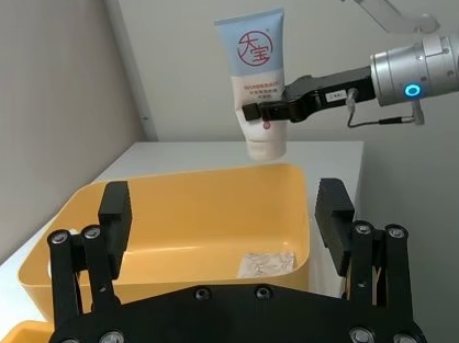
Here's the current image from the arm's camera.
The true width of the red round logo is 3.7 centimetres.
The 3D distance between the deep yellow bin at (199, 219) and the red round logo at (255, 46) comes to 23.4 centimetres.
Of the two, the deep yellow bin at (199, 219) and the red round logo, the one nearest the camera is the red round logo.
